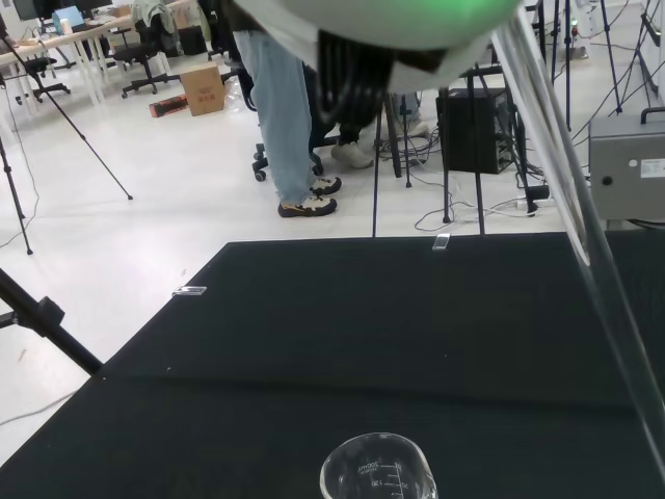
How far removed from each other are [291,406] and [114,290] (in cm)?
222.1

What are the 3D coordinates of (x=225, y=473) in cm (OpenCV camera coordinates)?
(-9.5, 19.4, 55.5)

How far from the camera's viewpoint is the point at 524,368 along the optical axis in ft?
1.992

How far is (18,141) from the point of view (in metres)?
5.353

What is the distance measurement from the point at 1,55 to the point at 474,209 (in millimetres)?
4570

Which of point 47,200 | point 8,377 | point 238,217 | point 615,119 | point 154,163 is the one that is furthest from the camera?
point 154,163

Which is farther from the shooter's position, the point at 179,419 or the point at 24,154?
the point at 24,154

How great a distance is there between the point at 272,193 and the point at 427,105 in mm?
1408

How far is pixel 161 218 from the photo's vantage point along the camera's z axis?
329.9 centimetres

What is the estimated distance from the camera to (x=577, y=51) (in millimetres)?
4648

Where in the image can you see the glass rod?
(582, 224)

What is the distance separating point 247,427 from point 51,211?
11.407ft

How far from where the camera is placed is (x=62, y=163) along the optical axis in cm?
458.6

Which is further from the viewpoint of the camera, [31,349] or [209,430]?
[31,349]

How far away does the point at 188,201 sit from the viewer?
3.470 metres

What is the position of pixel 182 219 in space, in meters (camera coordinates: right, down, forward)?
(-0.780, -0.157, 3.239)

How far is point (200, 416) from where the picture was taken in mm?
631

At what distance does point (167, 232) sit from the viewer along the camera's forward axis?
3129mm
